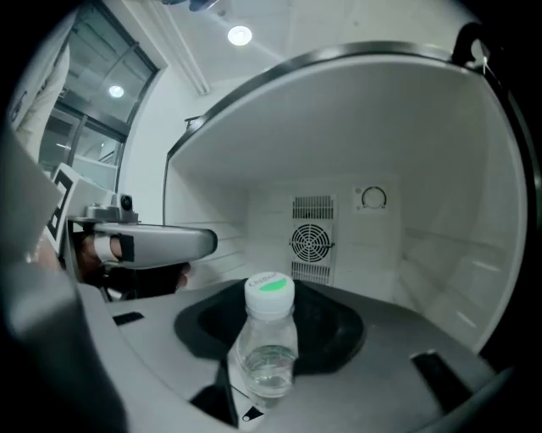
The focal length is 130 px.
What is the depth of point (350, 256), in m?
0.220
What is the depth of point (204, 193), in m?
0.237
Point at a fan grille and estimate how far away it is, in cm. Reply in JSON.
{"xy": [311, 243], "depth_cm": 25.3}
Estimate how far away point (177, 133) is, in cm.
237.3
